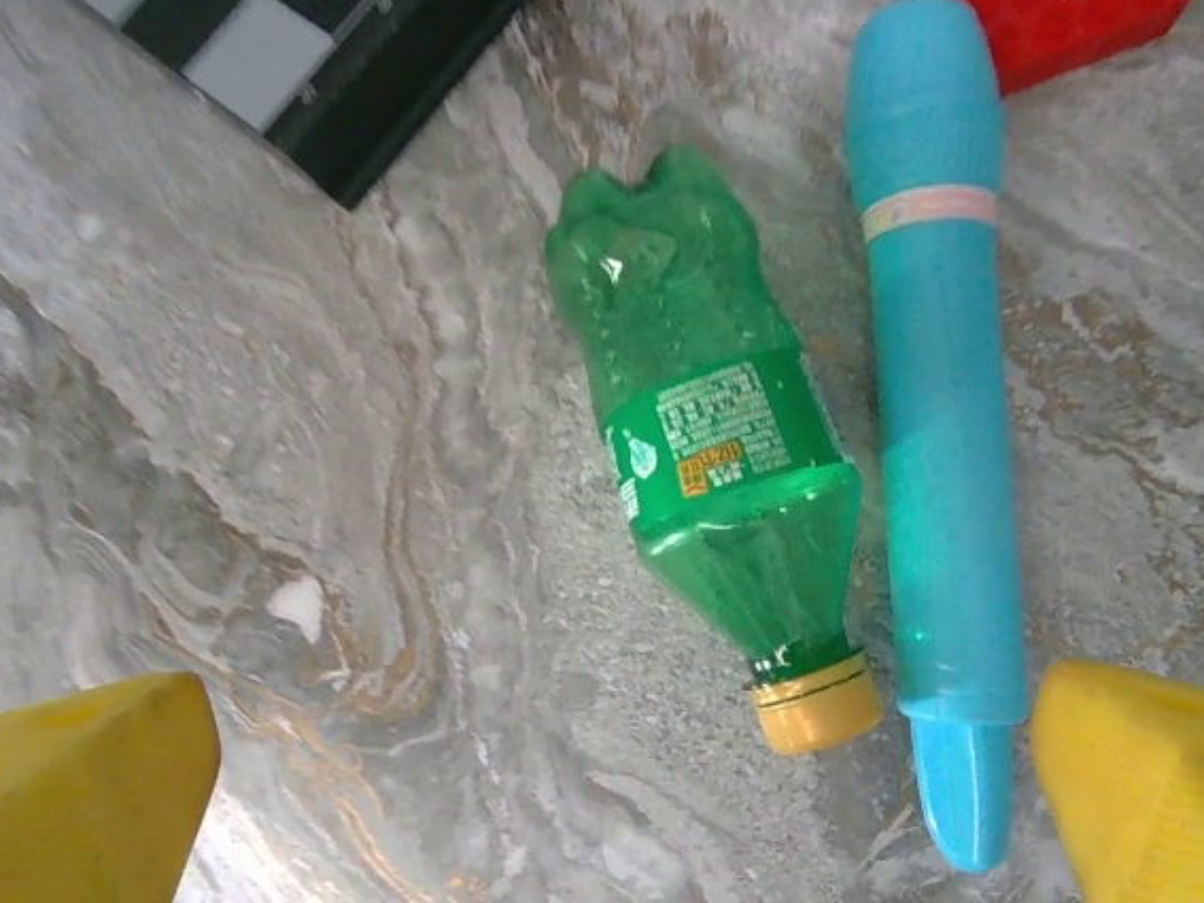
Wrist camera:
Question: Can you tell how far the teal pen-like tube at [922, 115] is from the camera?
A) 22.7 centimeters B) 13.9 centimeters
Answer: A

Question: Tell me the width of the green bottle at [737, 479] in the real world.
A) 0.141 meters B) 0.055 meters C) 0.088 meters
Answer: B

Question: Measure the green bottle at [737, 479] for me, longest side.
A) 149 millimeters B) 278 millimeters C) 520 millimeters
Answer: A

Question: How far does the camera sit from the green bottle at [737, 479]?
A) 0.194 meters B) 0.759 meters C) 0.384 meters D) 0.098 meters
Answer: A

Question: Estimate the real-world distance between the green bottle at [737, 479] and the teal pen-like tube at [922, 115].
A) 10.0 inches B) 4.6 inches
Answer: B

